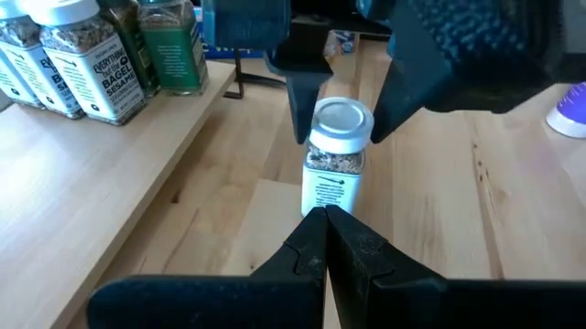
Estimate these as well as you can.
From the viewpoint of this photo, the spot at pixel (x=48, y=79) is 24.6 cm away.
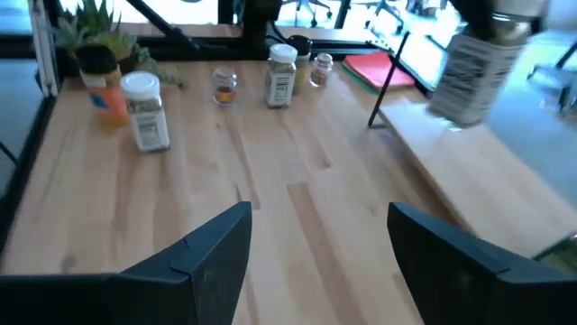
From the viewpoint of this photo, the spot at pixel (x=544, y=136) is 225.9 cm away.
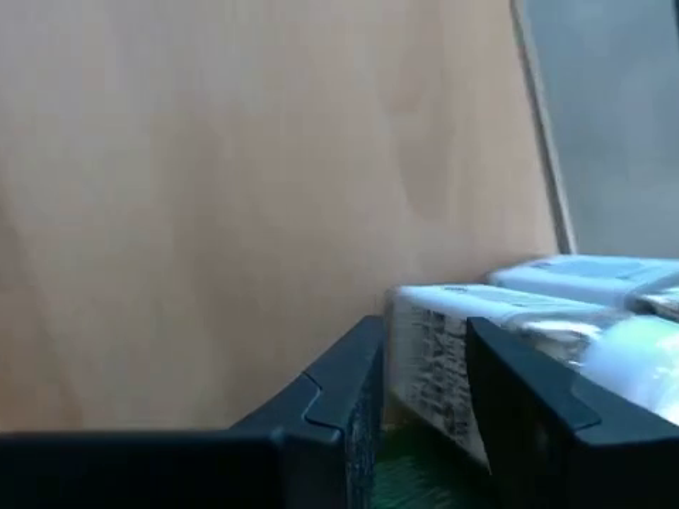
From the viewpoint of this photo, the spot at pixel (x=360, y=139) is 17.1 cm away.
